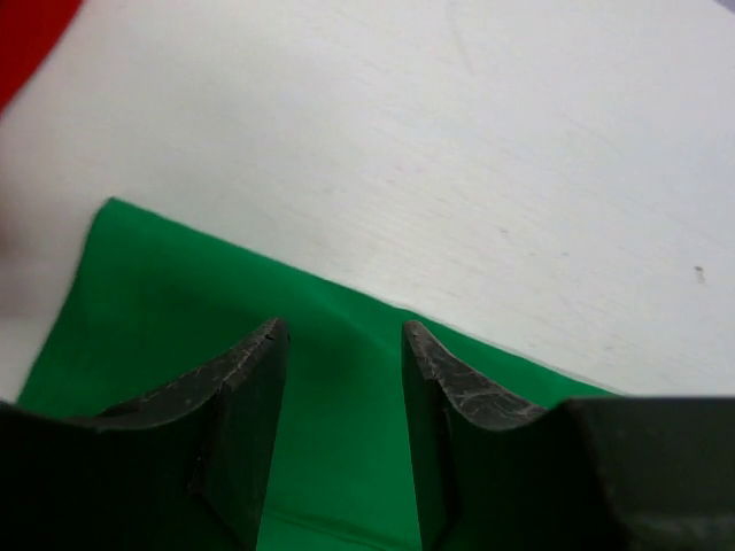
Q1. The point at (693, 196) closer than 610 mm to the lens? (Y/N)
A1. Y

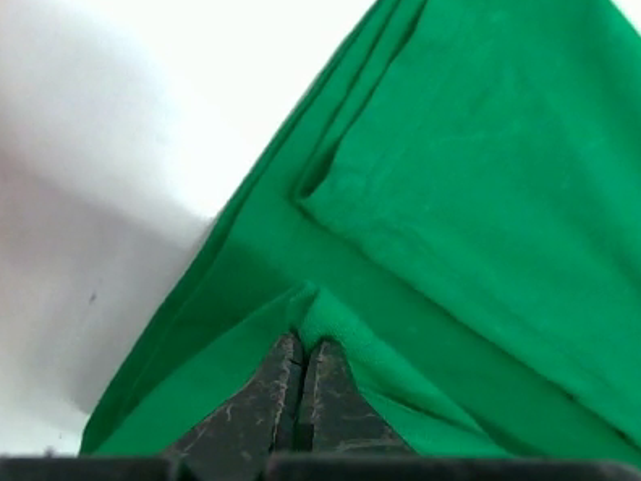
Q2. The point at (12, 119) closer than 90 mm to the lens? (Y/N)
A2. N

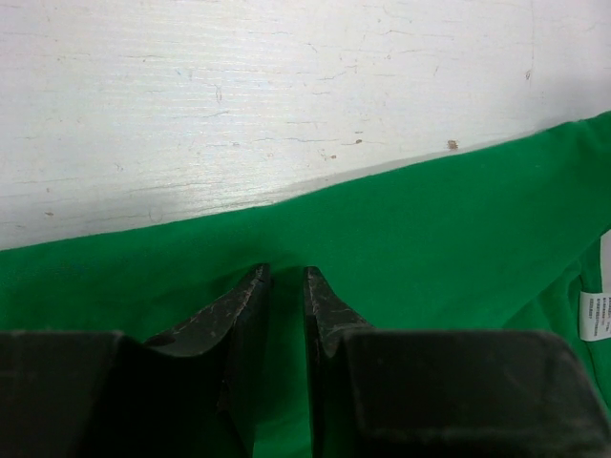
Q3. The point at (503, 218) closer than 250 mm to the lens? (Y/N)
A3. Y

